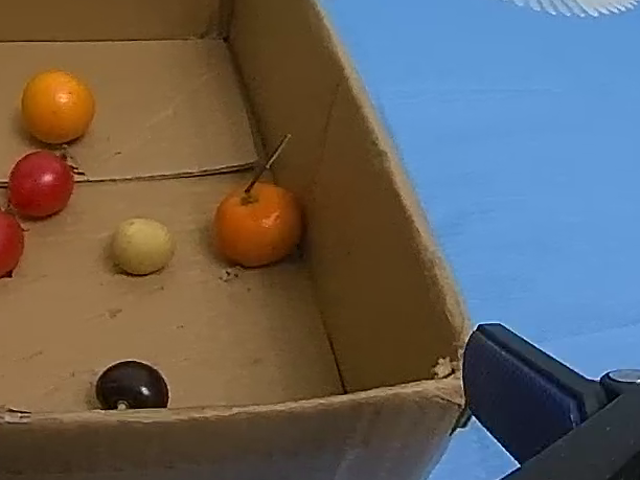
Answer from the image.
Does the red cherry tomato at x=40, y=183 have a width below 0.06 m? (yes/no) Yes.
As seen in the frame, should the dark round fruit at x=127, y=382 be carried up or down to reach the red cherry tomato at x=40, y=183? Up.
